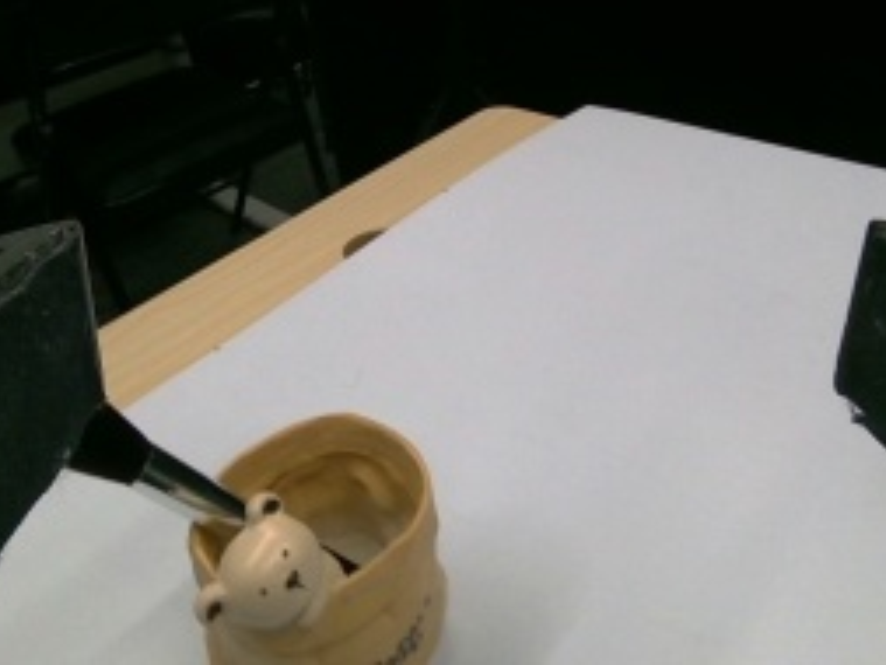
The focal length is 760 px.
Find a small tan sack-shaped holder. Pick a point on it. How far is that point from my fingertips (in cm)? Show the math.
Where the fingertips would meet: at (484, 258), depth ≈ 11.2 cm
Small tan sack-shaped holder: at (330, 481), depth ≈ 27.8 cm
Forward = object depth - fingertip depth = 27.8 - 11.2 = 16.6 cm
Right of the fingertips ≈ -4.1 cm
Down from the fingertips ≈ 8.4 cm
Total distance = √(forward² + right² + down²) = √(16.6² + (-4.1)² + 8.4²) = 19.1 cm
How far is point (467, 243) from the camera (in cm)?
49.2
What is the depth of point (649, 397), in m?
0.366
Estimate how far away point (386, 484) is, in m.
0.268
